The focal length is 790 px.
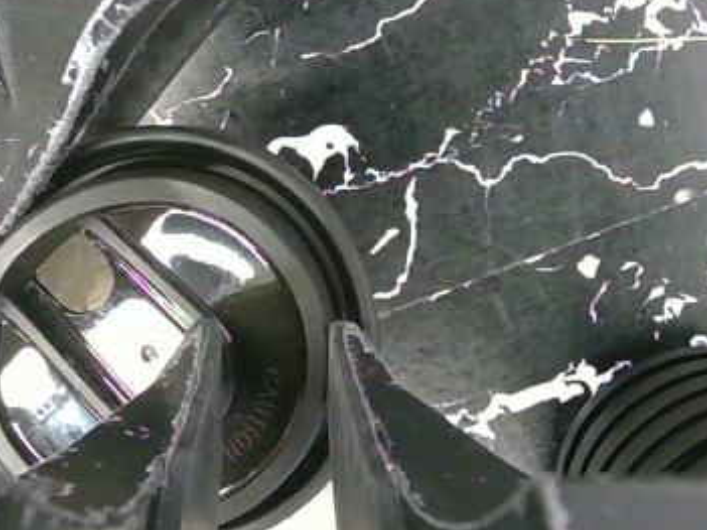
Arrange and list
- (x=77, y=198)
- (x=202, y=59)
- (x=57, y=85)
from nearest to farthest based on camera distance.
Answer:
(x=57, y=85) → (x=77, y=198) → (x=202, y=59)

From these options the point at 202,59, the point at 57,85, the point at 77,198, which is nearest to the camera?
the point at 57,85

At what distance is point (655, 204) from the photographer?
0.255 meters

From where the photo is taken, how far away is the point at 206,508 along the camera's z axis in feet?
0.338

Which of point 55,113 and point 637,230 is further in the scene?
point 637,230

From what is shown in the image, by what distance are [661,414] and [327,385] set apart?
109 millimetres

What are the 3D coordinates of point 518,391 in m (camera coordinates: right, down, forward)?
(0.053, 0.041, 0.262)

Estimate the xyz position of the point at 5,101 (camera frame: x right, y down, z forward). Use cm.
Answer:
(-5.7, -2.7, 12.4)

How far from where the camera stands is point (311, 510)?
0.265 m

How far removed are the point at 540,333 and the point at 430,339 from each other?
35 mm

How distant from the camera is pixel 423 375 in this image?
26.0 cm

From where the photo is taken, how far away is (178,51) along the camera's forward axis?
0.477ft

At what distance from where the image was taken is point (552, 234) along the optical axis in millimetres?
255

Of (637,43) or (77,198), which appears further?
(637,43)

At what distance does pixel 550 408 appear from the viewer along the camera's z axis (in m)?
0.263

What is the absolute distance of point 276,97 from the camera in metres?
0.246

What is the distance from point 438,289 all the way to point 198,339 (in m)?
0.135

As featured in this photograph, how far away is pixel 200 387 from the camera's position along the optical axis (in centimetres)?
10.7

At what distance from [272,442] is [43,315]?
5.0 centimetres

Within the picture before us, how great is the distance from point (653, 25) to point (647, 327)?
94mm

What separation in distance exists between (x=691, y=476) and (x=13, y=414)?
0.149 meters

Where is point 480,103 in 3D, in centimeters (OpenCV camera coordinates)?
(3.9, -5.0, 24.8)
